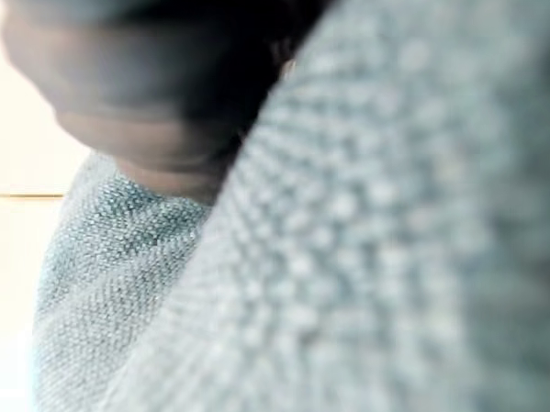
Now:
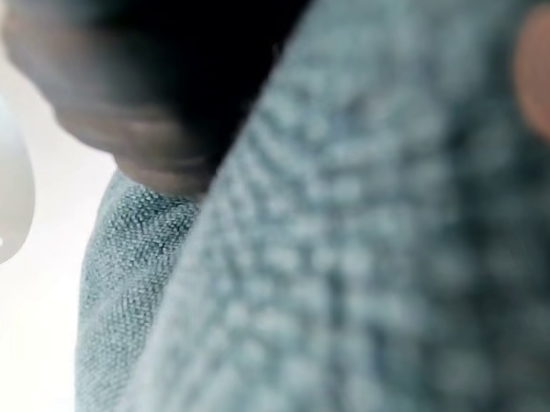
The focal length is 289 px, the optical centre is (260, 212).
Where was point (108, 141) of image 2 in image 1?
on the gripper
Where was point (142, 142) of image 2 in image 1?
on the gripper
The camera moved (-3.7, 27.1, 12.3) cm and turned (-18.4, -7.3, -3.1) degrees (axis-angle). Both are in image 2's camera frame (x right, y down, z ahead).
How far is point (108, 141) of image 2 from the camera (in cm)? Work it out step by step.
Match in image 1: it moves with the camera, so can't triangulate
Depth by eye ≈ 6.1 cm
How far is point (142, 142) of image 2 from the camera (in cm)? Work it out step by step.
Match in image 1: it moves with the camera, so can't triangulate
Depth by eye ≈ 5.7 cm
